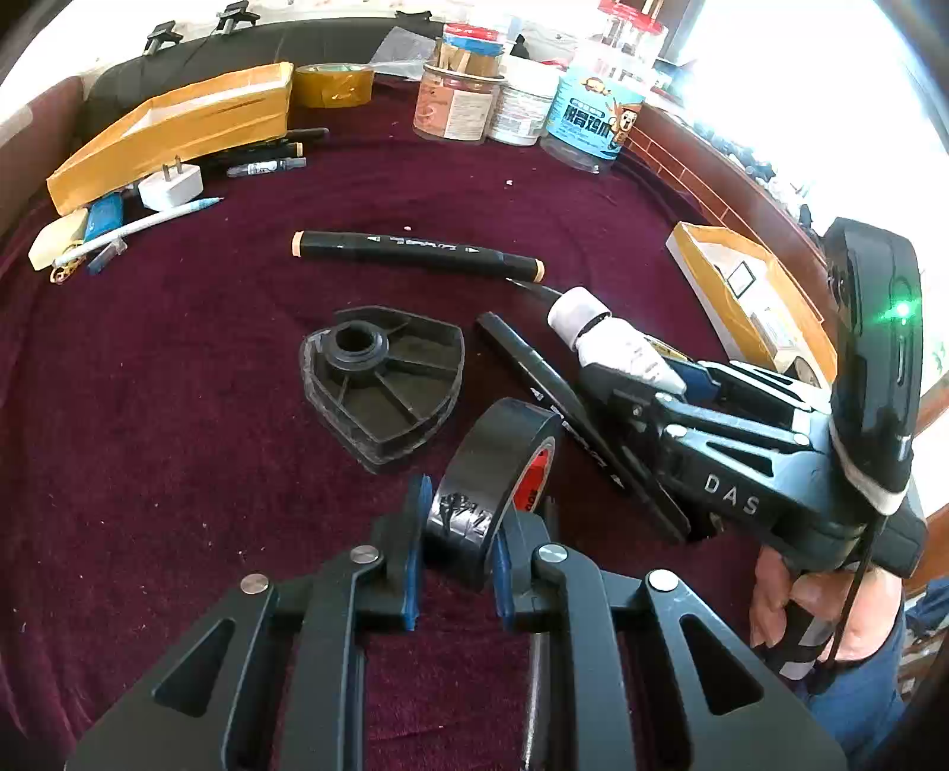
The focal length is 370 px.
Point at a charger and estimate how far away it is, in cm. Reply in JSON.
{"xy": [172, 187], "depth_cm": 16.8}
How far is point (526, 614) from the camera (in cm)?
6.4
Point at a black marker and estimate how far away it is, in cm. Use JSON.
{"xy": [416, 252], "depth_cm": 18.8}
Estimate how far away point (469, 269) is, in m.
0.20
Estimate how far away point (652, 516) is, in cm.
14.2
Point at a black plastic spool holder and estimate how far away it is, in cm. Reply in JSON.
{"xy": [383, 380], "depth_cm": 13.2}
